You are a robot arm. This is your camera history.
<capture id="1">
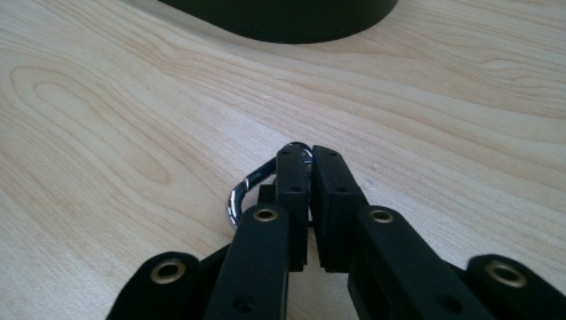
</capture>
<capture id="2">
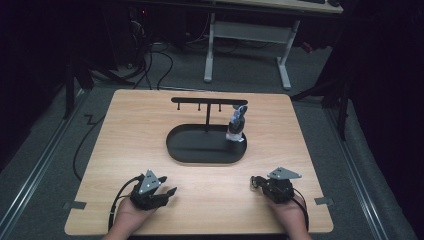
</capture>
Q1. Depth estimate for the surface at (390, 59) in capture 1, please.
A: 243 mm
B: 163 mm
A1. B

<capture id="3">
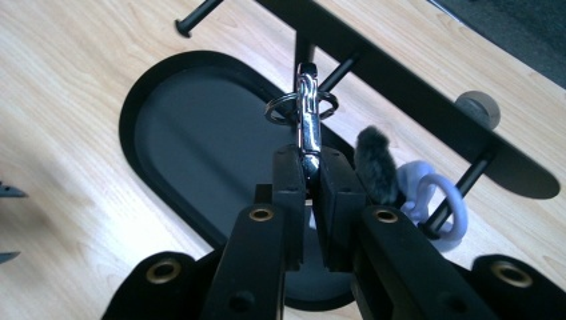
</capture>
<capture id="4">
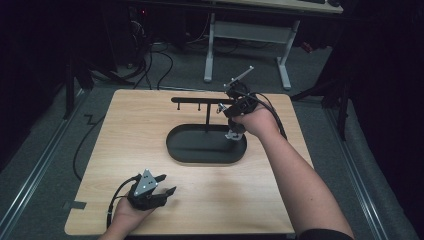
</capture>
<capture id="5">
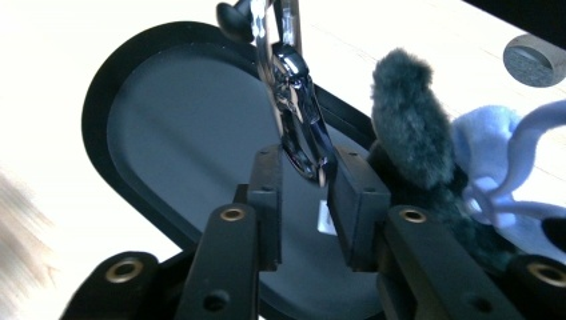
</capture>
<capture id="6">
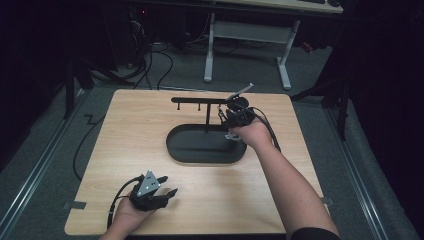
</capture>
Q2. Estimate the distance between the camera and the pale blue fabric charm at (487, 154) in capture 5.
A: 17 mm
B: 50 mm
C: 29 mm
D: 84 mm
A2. D

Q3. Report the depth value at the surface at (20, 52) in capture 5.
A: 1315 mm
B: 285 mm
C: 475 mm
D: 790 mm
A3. B

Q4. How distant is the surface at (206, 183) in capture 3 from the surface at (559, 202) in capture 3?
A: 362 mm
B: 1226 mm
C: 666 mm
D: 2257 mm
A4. A

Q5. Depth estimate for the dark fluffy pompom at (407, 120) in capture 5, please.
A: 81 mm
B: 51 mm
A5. A

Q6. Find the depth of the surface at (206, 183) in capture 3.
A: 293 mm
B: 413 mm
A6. A

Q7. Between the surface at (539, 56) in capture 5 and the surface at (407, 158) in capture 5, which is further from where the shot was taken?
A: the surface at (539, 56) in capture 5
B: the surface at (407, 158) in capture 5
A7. A

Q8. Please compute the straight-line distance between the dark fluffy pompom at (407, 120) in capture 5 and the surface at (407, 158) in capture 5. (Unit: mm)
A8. 13 mm.

